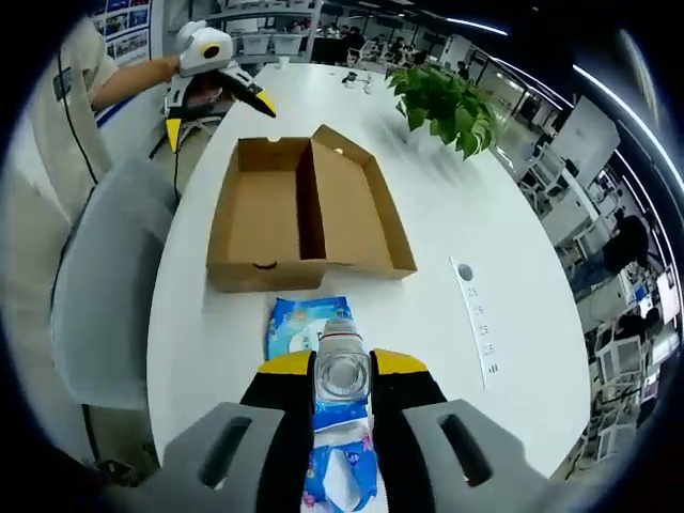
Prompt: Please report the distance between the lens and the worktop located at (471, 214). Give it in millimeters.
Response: approx. 537mm

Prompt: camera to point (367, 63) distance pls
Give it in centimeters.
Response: approx. 394.7cm

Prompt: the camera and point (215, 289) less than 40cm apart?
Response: yes

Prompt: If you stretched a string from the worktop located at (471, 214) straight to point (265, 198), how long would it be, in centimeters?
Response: approx. 51.9cm

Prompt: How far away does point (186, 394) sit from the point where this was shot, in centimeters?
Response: approx. 21.5cm

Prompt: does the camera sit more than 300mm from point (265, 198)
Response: yes

